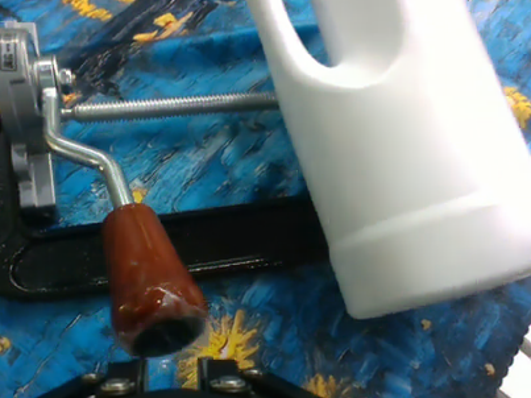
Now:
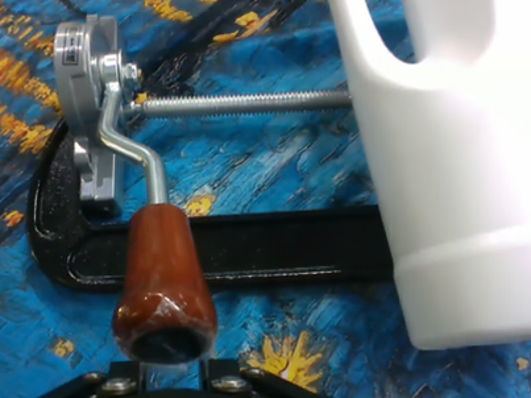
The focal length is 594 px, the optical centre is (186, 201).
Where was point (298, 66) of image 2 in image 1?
[216, 67]
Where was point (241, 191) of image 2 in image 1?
[171, 185]
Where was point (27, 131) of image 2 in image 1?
out of view
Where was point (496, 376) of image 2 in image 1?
[406, 337]
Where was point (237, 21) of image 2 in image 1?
[156, 22]
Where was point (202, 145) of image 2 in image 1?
[130, 141]
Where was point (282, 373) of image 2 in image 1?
[224, 351]
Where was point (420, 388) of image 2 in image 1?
[343, 352]
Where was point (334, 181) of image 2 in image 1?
[256, 172]
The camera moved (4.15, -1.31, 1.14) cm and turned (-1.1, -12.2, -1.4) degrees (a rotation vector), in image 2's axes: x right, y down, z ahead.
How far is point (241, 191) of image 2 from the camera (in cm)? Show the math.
In image 1: (171, 185)
Lens distortion: small
Without the rotation = (171, 185) rotated by (1.1, 12.2, 1.4) degrees = (299, 174)
Disparity in x = 299 - 241 = 58 px
Pixels from centre = 299 - 186 = 113 px
Depth = (focal length × move right - pixels from centre × move ahead) / disparity = (594 × 4.15 - 113 × 1.14) / 58 = (2465.1 - 128.82) / 58 = 2336.28 / 58 = 40.3 cm
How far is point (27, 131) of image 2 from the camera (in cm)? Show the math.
In image 1: out of view, so can't triangulate
Depth by eye ≈ 43.8 cm
